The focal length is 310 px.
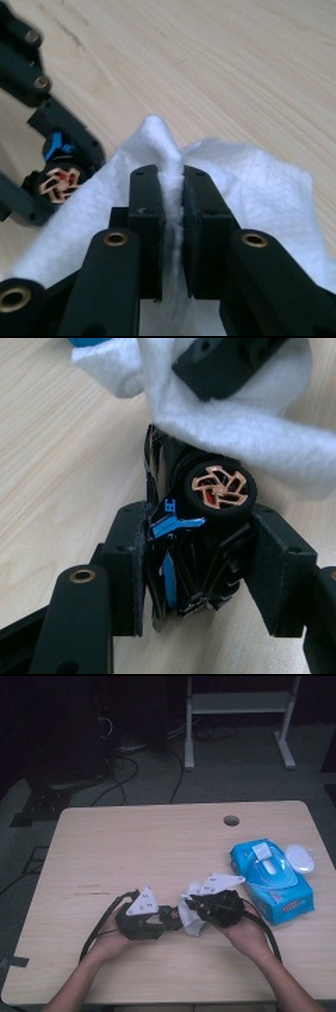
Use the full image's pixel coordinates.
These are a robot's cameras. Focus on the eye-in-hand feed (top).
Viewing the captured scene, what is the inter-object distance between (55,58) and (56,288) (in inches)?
9.89

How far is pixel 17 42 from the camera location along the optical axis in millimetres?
132

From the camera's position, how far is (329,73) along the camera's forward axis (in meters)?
0.305

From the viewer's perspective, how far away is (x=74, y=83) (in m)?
0.249

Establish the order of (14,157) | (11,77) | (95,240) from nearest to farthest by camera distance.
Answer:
(95,240), (11,77), (14,157)

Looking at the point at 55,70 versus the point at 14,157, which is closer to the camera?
the point at 14,157

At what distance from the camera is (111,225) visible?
0.083 m

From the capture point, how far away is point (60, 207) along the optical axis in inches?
4.25

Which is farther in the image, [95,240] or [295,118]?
[295,118]

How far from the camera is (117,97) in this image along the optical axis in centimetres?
24.6

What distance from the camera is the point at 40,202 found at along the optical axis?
11.8 centimetres

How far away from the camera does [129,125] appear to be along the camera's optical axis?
229 millimetres

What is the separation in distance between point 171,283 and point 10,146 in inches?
6.55

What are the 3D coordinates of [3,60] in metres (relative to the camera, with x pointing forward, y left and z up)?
(0.123, 0.070, 0.046)

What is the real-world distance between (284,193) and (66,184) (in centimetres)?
9.4

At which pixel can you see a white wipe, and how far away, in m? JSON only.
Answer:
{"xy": [252, 184], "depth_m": 0.139}

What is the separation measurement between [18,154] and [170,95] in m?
0.128

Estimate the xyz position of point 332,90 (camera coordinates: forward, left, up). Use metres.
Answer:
(0.290, -0.147, 0.070)
